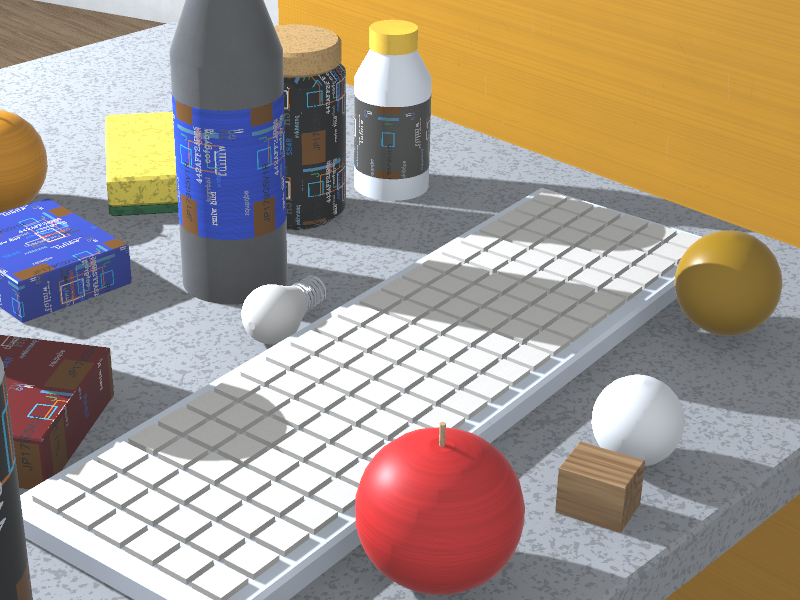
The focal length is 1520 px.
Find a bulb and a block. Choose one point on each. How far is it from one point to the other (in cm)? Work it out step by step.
Bulb: pixel (280, 308), depth ≈ 79.2 cm
Block: pixel (599, 486), depth ≈ 66.4 cm
Difference in the image plane ≈ 16.8 cm
Depth difference = 79.2 - 66.4 = 12.8 cm
Straight-line distance = sqrt(difference in the image plane^2 + depth difference^2) = sqrt(16.8^2 + 12.8^2) = 21.1 cm
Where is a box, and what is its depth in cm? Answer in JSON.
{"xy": [55, 260], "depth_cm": 83.7}
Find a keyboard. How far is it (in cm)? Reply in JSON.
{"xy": [345, 392], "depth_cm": 73.9}
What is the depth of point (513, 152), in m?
1.048
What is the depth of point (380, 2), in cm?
129.1
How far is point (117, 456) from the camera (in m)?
0.685
